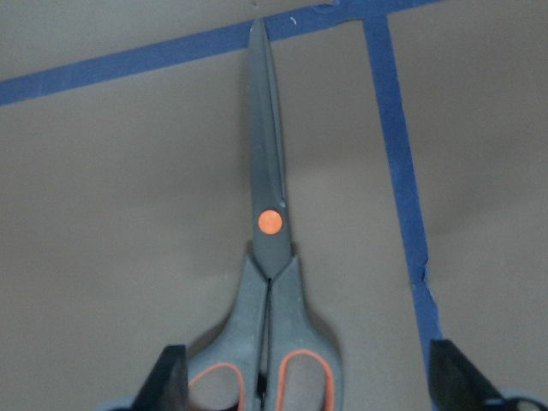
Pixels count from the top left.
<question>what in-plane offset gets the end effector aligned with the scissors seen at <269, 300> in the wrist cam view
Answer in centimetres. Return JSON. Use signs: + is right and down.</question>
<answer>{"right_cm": -1.5, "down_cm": -1.6}</answer>
